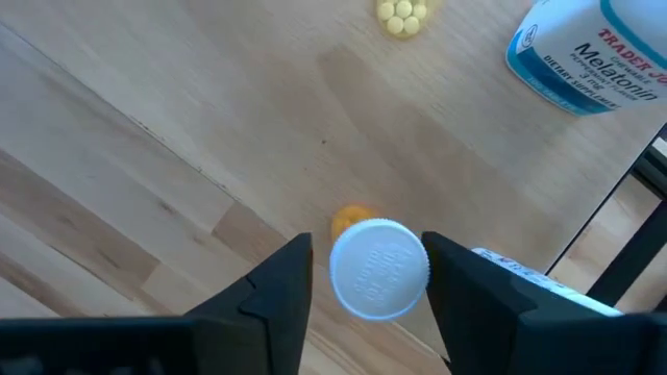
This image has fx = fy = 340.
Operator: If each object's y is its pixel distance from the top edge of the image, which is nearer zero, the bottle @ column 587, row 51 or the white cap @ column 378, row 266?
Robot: the bottle
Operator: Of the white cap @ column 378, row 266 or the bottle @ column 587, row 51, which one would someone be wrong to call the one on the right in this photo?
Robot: the white cap
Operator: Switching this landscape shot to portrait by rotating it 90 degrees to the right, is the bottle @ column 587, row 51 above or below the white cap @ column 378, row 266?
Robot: below
